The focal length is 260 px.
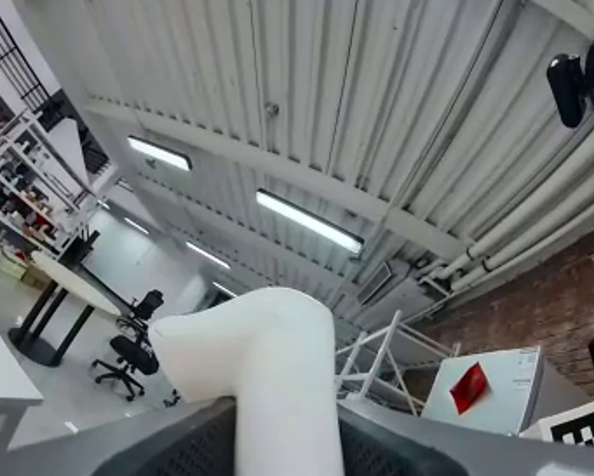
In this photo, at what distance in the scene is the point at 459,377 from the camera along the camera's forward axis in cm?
82.5

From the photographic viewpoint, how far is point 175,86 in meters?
2.431

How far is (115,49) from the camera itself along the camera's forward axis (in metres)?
2.253

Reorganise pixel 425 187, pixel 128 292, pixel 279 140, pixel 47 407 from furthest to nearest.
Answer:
pixel 128 292
pixel 279 140
pixel 425 187
pixel 47 407

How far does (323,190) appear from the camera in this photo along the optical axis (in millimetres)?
2430

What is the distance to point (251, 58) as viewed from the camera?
1.840m

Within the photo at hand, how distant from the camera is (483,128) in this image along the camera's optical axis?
145.1 cm

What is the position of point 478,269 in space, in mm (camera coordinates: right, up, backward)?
(1393, -208, -1820)

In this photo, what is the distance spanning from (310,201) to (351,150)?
2.939 feet

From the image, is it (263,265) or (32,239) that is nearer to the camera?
(32,239)

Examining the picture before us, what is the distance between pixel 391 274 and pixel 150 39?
336.4 centimetres

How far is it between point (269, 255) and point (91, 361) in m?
3.311

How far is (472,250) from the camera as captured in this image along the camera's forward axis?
1.744m

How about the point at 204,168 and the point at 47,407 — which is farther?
the point at 204,168

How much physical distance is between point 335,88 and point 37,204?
4087mm

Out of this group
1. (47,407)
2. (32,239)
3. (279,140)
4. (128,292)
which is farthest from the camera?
(128,292)

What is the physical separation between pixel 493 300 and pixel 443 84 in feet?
5.312

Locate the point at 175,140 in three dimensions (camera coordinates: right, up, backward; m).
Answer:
(-1.598, 1.345, -3.236)

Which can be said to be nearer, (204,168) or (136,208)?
(204,168)

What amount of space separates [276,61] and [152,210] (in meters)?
4.067

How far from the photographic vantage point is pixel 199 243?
524.4 cm

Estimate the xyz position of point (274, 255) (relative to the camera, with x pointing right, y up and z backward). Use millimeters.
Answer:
(-388, -296, -4482)

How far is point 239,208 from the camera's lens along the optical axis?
3.958 m
